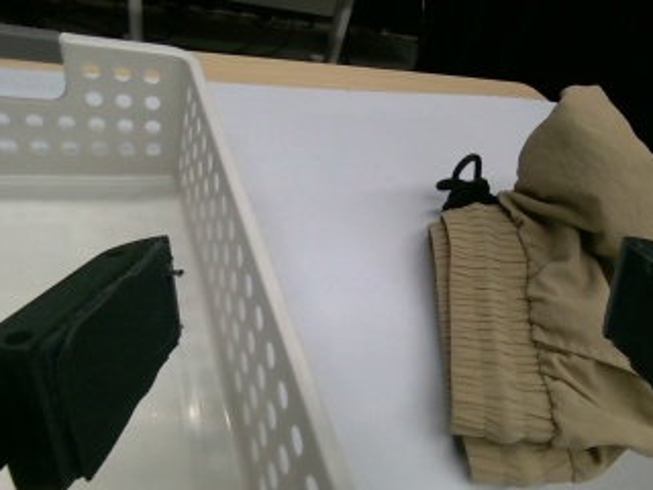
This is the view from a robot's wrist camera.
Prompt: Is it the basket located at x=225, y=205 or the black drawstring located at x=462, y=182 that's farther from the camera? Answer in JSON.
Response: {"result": "black drawstring"}

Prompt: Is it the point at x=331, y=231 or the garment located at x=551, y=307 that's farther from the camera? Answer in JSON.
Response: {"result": "point at x=331, y=231"}

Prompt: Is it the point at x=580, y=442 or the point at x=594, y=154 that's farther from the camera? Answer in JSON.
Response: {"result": "point at x=594, y=154"}

